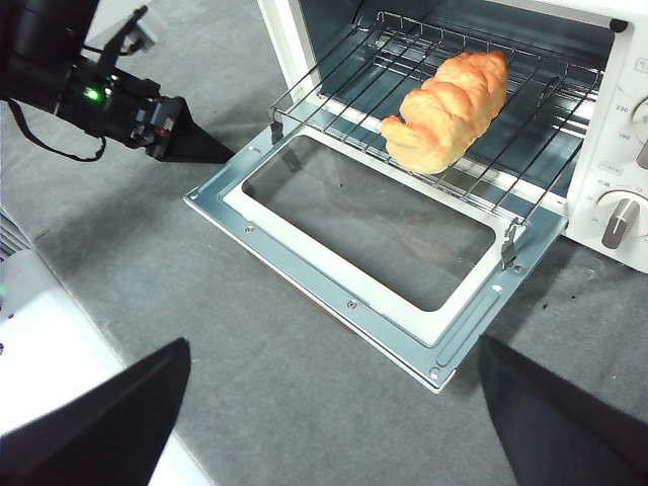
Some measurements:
How far does the camera sit from the surface at [361, 282]? Around 36.7 cm.
How far into the scene is the surface at [237, 227], counting from the camera? Around 41.7 cm.
Can you measure the surface at [377, 384] to the surface at [361, 282]? Around 7.8 cm.
The surface at [156, 303] vs the surface at [518, 359], which is nearer the lens? The surface at [518, 359].
Find the distance between the surface at [252, 41] and the camera. Around 65.2 cm.
From where the camera is, is the surface at [377, 384] the more distant one compared to the surface at [7, 111]? No.
